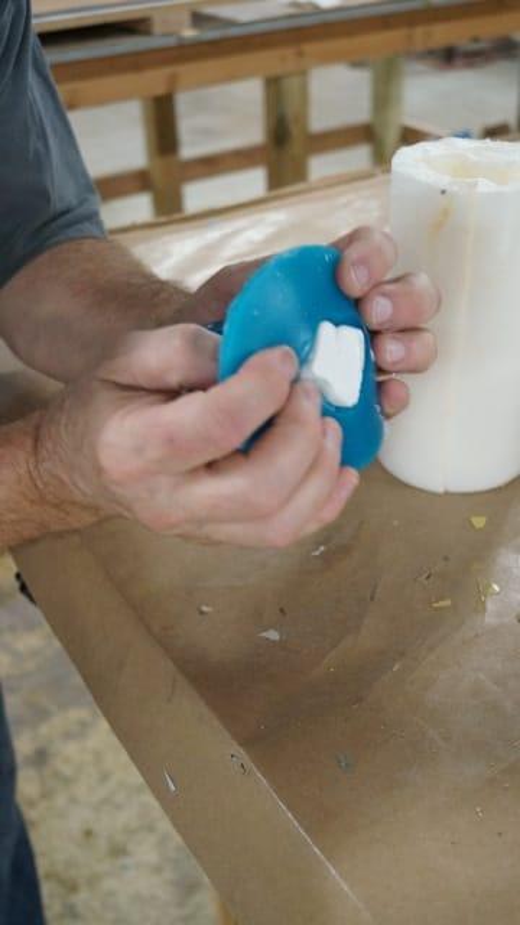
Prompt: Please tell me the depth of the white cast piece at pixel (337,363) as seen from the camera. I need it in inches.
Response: 32.4

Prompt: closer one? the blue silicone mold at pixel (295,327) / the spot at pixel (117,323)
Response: blue silicone mold at pixel (295,327)

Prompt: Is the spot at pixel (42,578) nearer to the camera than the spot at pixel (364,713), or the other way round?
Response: spot at pixel (364,713)

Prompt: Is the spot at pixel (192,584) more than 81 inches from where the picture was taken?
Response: no

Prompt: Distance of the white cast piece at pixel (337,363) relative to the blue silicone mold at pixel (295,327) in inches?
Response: 1.2

